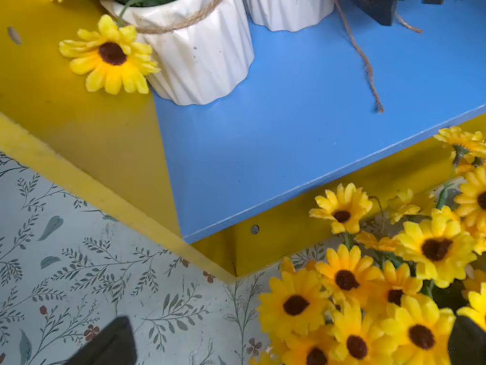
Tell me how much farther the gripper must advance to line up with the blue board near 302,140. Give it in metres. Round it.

0.15

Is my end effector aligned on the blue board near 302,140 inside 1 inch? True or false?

True.

